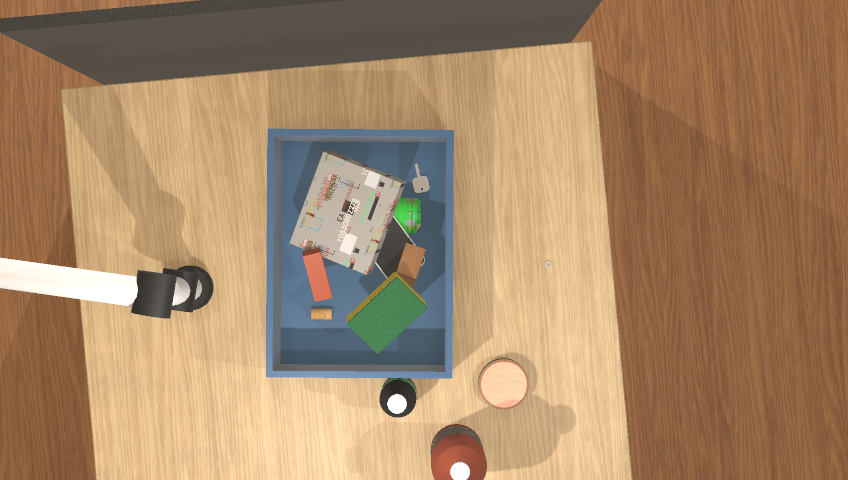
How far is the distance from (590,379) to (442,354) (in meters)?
0.255

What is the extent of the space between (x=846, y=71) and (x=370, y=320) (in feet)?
4.648

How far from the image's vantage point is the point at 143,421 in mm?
3185

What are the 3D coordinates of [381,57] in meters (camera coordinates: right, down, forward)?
(-0.083, -0.357, 3.668)

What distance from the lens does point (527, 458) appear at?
10.448 ft

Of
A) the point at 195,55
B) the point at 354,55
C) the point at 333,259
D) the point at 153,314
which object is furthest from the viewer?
the point at 354,55

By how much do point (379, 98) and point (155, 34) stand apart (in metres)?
0.414

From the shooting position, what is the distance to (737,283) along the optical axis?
3.934m

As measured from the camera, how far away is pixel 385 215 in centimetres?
303.4

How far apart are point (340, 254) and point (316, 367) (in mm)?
198

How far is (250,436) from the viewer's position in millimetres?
3185

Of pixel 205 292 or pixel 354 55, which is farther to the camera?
pixel 354 55

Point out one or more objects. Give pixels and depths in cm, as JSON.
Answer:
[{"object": "sponge", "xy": [386, 312], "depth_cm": 302.5}, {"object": "key", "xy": [420, 182], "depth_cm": 318.0}]

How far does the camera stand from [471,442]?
2.949 m

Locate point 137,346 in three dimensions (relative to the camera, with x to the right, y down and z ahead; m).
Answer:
(-0.487, 0.181, 3.185)

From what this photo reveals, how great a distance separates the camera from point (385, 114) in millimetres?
3186

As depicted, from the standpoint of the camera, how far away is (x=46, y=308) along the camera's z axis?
3934 millimetres

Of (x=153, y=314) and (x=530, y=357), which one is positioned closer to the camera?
(x=153, y=314)
